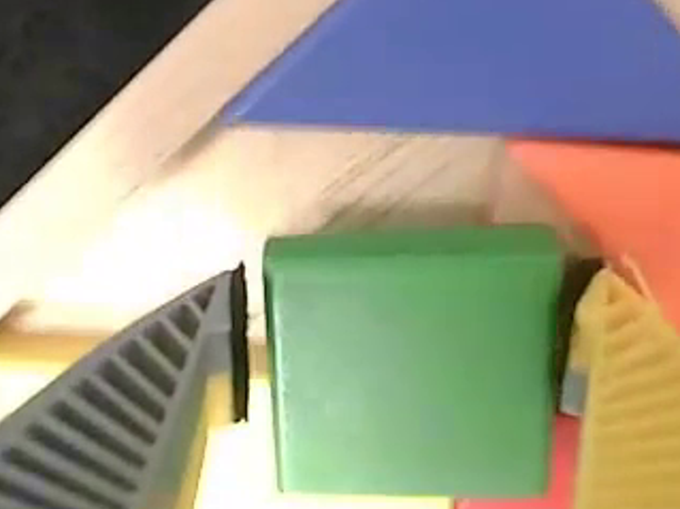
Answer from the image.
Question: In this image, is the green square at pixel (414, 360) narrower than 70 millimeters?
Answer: Yes.

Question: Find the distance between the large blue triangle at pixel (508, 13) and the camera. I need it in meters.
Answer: That's 0.112 meters.

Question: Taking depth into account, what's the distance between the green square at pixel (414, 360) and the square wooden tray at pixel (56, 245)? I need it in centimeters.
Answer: Roughly 4.8 centimeters in a straight line.

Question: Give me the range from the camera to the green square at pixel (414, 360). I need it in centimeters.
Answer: It's 11.9 centimeters away.

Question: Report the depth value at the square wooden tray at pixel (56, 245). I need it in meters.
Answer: The depth is 0.127 meters.

